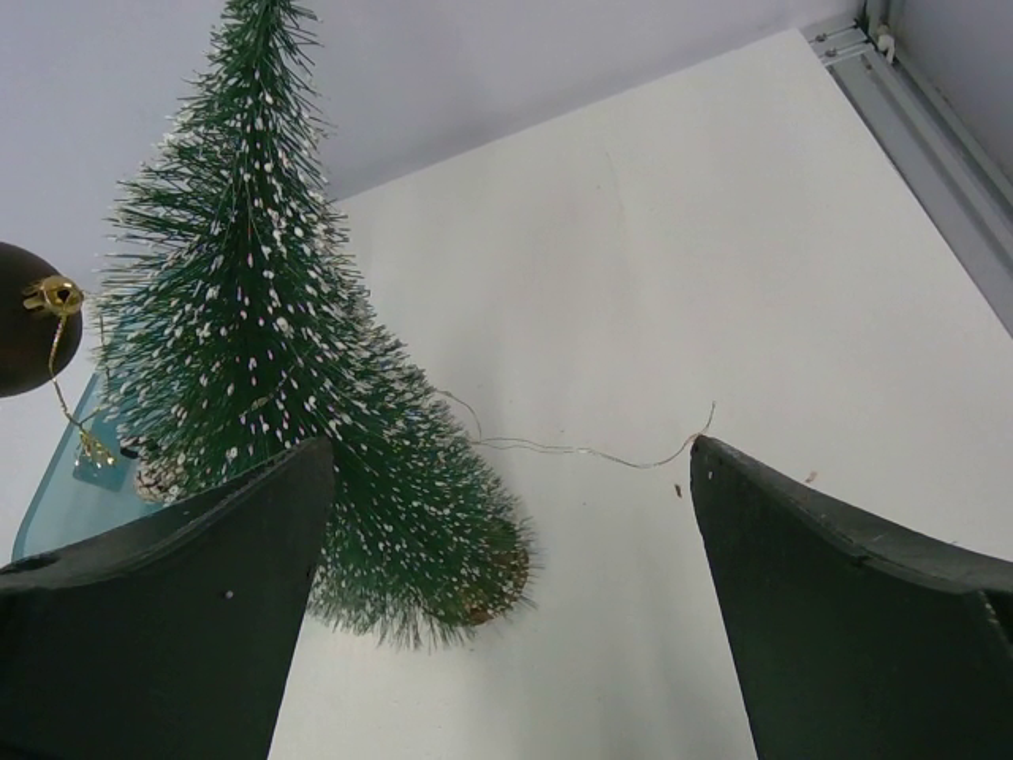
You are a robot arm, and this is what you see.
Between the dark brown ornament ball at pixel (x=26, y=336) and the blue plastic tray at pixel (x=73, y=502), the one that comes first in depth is the dark brown ornament ball.
